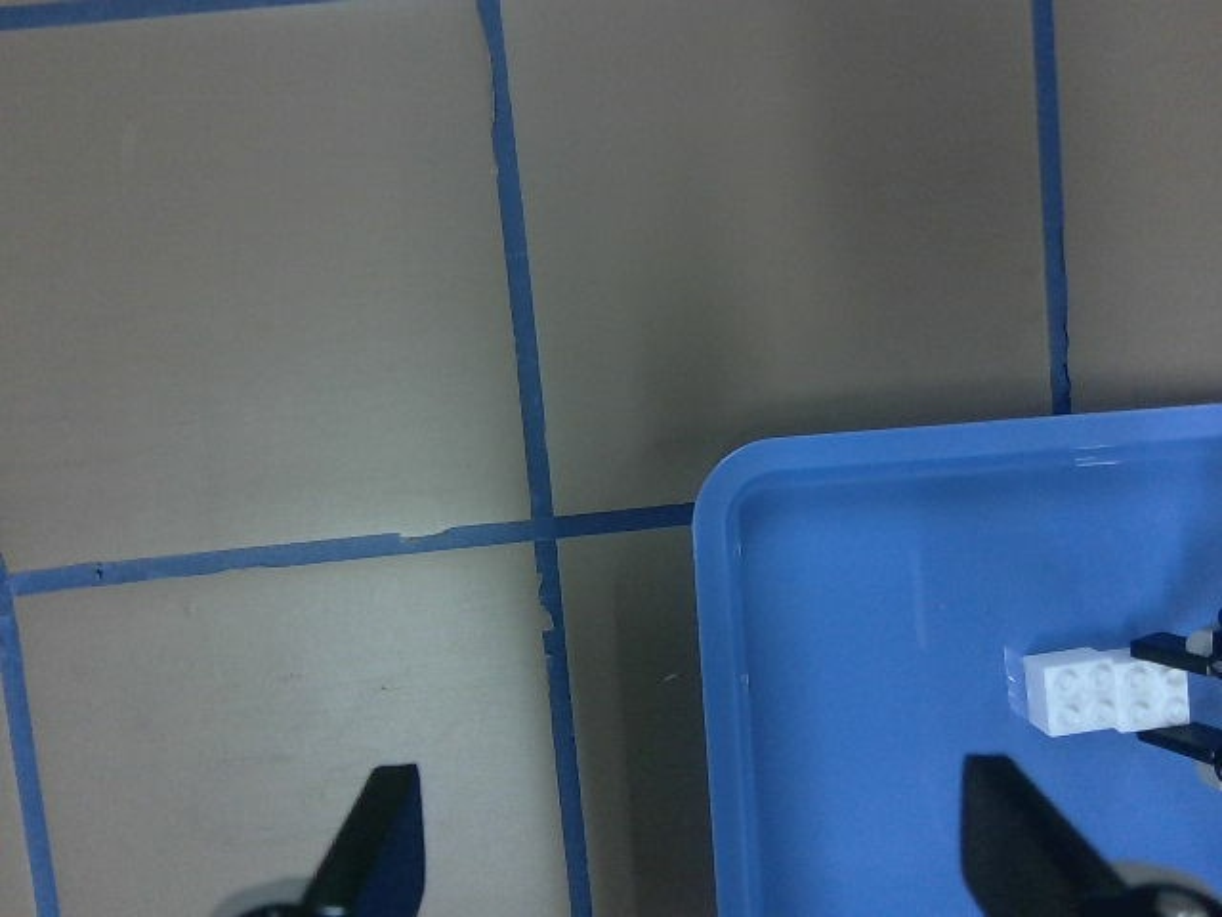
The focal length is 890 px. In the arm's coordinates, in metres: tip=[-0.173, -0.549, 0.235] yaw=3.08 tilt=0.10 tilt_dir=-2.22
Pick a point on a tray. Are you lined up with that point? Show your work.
Tray: pixel (860, 669)
Spot straight below the gripper: (619, 574)
Gap right in the picture ≈ 0.109 m
Gap up in the picture ≈ -0.046 m
Picture right, in the arm's axes = (cos(yaw), sin(yaw)) = (cos(3.08), sin(3.08)) = (-0.998, 0.062)
Picture up, in the arm's axes = (-sin(yaw), cos(yaw)) = (-0.062, -0.998)
Move = gap right × picture right + gap up × picture up = 0.109 × (-0.998, 0.062) + (-0.046) × (-0.062, -0.998) = (-0.106, 0.053) m
Target = tip + move = (-0.173, -0.549) + (-0.106, 0.053) = (-0.279, -0.496) m
Length of the move = √((-0.106)² + 0.053²) = 0.119 m
Lined up (within 0.02 m)? 0.119 ≥ 0.02, so no
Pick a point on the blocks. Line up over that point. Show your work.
Blocks: pixel (1098, 690)
Spot straight below the gripper: (619, 574)
Gap right in the picture ≈ 0.210 m
Gap up in the picture ≈ -0.054 m
Picture right, in the arm's axes = (cos(yaw), sin(yaw)) = (cos(3.08), sin(3.08)) = (-0.998, 0.062)
Picture up, in the arm's axes = (-sin(yaw), cos(yaw)) = (-0.062, -0.998)
Move = gap right × picture right + gap up × picture up = 0.210 × (-0.998, 0.062) + (-0.054) × (-0.062, -0.998) = (-0.206, 0.067) m
Target = tip + move = (-0.173, -0.549) + (-0.206, 0.067) = (-0.379, -0.482) m
Length of the move = √((-0.206)² + 0.067²) = 0.217 m
Lined up already (within 0.02 m)? 0.217 ≥ 0.02, so no
